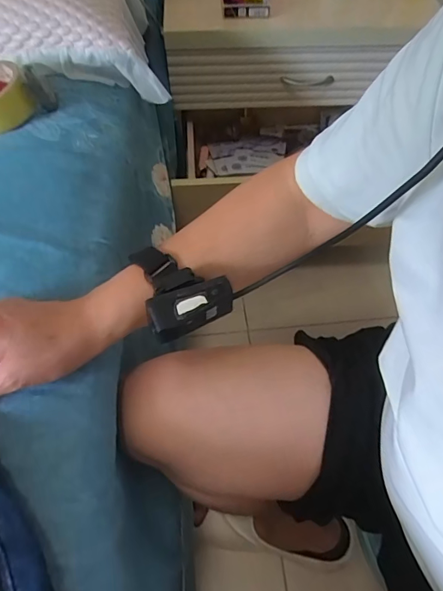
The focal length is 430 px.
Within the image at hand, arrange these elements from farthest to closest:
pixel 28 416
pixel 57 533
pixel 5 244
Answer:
pixel 5 244 → pixel 28 416 → pixel 57 533

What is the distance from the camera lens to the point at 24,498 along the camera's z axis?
1.088 feet

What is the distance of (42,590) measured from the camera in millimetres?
293

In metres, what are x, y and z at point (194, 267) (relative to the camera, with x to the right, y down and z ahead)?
(-0.023, -0.026, 0.370)

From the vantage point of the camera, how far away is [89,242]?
18.02 inches

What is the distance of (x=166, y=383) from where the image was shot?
0.409 meters

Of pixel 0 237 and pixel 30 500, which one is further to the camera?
pixel 0 237

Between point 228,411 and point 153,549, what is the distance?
0.157 m

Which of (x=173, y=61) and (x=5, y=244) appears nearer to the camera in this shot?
(x=5, y=244)

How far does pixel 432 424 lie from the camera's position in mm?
275

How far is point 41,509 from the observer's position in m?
0.331

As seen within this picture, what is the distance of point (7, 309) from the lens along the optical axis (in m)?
0.345

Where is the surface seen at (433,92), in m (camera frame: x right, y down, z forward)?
(0.120, -0.115, 0.231)

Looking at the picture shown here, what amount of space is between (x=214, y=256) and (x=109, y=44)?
1.254 feet

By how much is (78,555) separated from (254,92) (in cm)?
79.6

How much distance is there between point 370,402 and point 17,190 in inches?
17.18

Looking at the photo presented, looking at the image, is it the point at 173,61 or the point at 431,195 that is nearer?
the point at 431,195

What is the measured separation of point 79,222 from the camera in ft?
1.536

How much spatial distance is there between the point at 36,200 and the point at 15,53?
248mm

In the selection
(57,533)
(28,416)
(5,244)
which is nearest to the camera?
(57,533)

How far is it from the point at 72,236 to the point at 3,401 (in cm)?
17.5

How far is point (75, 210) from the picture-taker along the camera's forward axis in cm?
47.8

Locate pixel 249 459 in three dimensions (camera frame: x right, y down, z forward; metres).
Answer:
(0.026, 0.147, 0.415)
